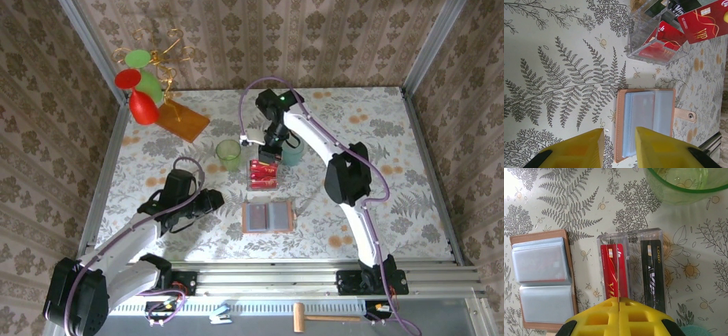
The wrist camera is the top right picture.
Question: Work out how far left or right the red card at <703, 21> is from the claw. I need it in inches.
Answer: 3.8 to the right

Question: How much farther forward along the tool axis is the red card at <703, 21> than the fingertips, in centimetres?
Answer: 10.0

